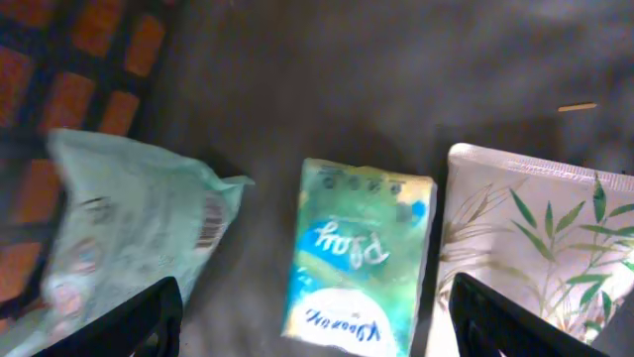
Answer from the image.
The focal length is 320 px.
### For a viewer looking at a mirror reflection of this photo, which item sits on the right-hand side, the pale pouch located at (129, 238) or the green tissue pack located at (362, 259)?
The pale pouch.

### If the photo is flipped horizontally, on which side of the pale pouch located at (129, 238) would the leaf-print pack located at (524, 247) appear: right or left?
Left.

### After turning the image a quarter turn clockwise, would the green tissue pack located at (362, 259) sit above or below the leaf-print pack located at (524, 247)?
Above.

